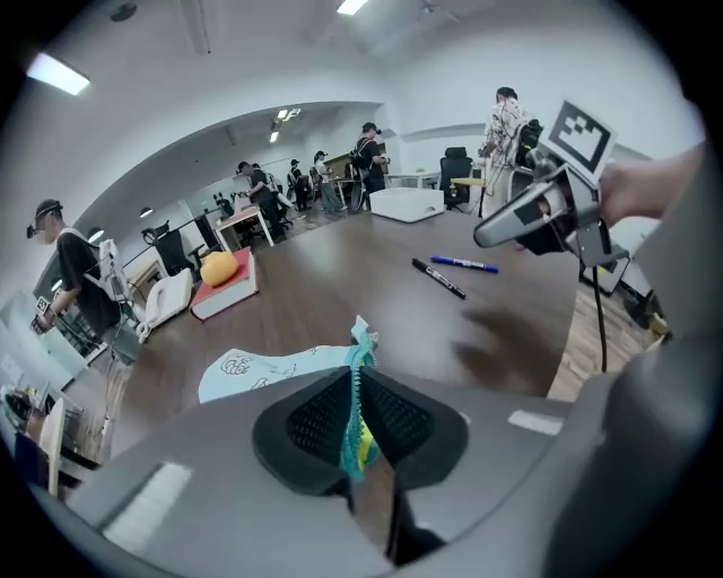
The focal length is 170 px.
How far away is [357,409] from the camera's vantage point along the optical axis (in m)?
0.10

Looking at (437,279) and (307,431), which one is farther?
(437,279)

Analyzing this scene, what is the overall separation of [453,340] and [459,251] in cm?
26.1

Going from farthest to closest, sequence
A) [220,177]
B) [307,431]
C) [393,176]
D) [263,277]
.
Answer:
[220,177]
[393,176]
[263,277]
[307,431]

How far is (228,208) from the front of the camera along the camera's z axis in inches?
115.81

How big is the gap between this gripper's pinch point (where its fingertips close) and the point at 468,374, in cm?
14.2

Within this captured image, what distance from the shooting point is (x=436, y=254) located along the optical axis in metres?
0.38

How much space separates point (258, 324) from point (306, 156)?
249.30 inches

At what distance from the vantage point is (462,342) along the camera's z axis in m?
0.20

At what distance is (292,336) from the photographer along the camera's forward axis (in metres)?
0.26

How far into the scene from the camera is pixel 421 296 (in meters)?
0.28

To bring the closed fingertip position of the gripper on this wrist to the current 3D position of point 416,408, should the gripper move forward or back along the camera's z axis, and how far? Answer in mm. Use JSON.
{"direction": "back", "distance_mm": 51}

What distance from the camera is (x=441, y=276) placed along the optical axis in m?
0.30

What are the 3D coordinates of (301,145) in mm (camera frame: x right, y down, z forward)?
(-1795, -4561, 4433)

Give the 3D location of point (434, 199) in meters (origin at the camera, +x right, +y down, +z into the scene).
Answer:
(0.296, -0.326, 0.570)

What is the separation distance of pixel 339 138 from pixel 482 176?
12.112ft

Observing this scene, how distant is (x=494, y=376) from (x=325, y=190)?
15.169 ft

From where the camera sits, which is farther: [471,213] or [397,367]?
[471,213]

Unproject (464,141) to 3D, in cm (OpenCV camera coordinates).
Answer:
(158.9, -210.7, 177.9)

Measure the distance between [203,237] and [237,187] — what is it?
349.5cm

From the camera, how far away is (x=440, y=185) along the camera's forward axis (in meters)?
2.31

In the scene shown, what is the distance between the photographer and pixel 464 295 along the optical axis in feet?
0.83

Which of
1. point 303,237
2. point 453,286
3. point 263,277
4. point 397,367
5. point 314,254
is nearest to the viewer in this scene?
point 397,367

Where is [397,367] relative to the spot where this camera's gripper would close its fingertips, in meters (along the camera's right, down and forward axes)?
(0.041, 0.047, 0.080)

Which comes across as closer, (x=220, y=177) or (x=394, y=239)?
(x=394, y=239)

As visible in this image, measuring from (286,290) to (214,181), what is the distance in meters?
6.04

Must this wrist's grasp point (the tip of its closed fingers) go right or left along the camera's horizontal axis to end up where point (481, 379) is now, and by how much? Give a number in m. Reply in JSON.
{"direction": "right", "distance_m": 0.135}
